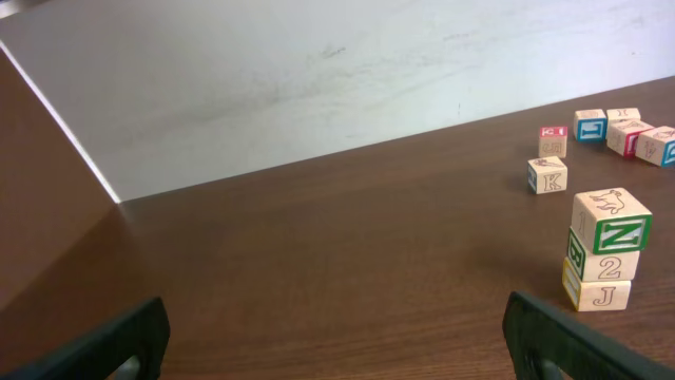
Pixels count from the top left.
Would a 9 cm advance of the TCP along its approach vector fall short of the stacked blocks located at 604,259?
yep
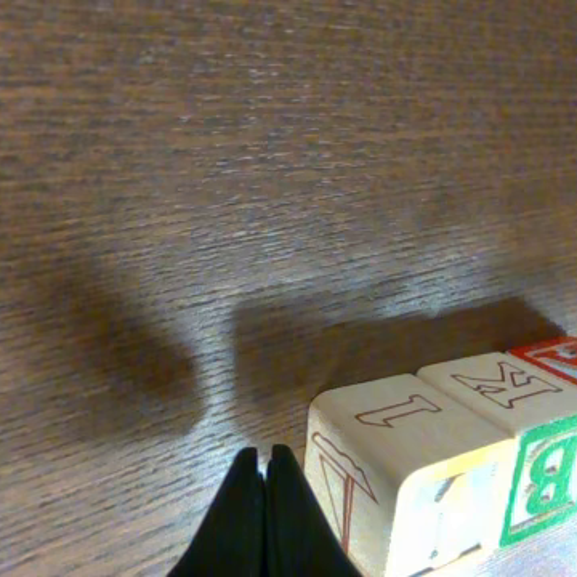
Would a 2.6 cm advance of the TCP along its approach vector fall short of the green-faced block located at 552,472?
nope
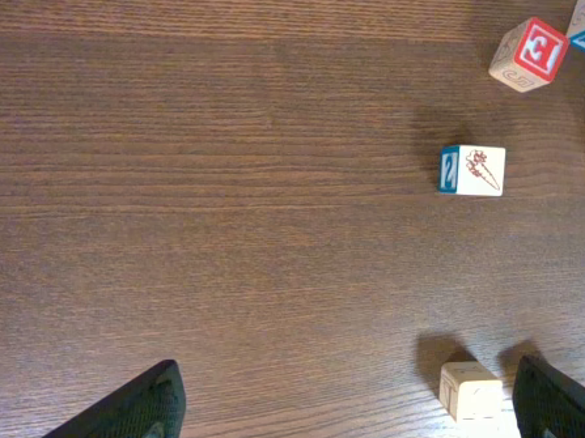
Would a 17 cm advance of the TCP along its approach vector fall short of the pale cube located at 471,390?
nope
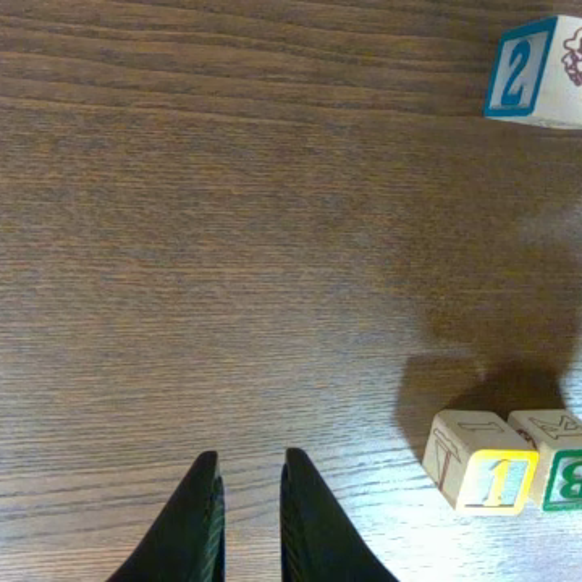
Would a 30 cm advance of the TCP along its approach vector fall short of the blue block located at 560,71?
nope
